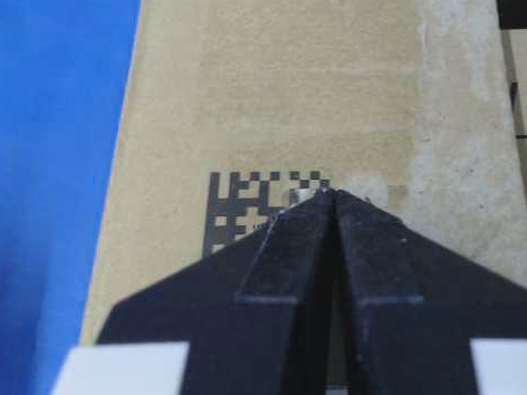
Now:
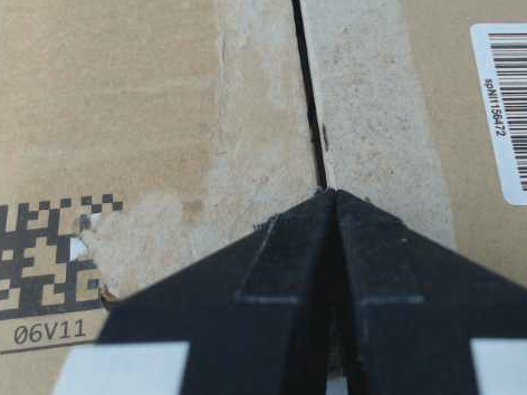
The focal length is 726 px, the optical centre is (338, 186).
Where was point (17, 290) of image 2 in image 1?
hidden
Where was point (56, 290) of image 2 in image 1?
hidden
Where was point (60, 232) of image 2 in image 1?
[270, 204]
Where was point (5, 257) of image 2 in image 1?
[218, 222]
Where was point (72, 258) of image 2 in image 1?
hidden
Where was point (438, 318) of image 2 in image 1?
on the gripper
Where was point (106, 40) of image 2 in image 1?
[311, 19]
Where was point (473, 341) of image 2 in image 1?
on the gripper
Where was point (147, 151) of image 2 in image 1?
[353, 132]
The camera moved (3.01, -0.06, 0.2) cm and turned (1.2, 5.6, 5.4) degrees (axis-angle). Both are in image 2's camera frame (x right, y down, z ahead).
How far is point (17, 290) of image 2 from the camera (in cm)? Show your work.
Same point in image 1: hidden, so can't triangulate
Depth ≈ 15.1 cm
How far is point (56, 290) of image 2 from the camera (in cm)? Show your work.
Same point in image 1: hidden, so can't triangulate
Depth ≈ 15.1 cm
